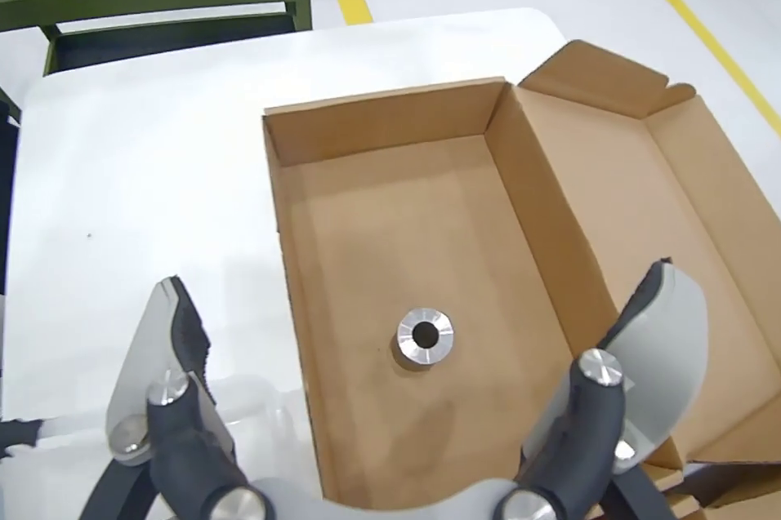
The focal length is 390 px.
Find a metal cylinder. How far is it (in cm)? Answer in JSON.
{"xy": [424, 338], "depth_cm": 26.0}
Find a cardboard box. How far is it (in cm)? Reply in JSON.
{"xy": [522, 209], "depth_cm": 34.6}
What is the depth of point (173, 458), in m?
0.070
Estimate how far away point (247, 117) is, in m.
0.380
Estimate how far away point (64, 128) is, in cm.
35.7
